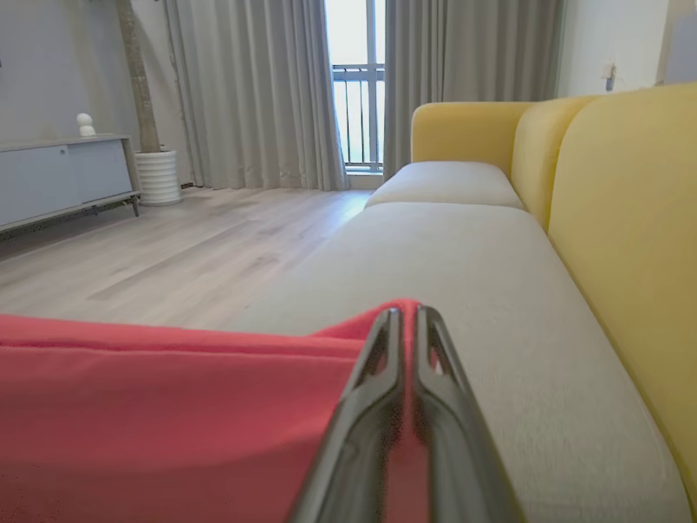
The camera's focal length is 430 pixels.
Along the optical axis, what's the offset from point (658, 356) to point (421, 127)? A rough figure will do. Answer: That's about 7 feet.
Which is farther from the spot the photo was taken from, point (291, 15) or point (30, 21)? Answer: Point (291, 15) sits farther back.
Say the depth of point (632, 467). A rough figure will do. Answer: It's 1 foot away.
Now find how far point (291, 15) is from point (30, 21). A rough figure will do. Answer: My estimate is 5 feet.
Point (436, 237) — depth? A rough figure will do. Answer: Looks like 3 feet.
